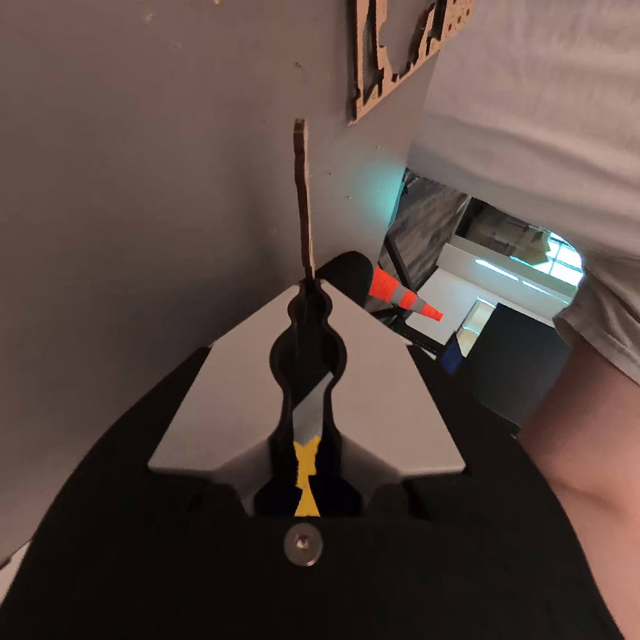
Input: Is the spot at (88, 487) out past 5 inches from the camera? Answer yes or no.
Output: no
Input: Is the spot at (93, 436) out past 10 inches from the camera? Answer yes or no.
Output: no
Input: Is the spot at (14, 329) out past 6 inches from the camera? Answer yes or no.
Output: no
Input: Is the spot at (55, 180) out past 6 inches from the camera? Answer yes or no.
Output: no
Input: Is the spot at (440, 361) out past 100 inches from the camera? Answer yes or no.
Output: no
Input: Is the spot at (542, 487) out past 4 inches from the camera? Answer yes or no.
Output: no
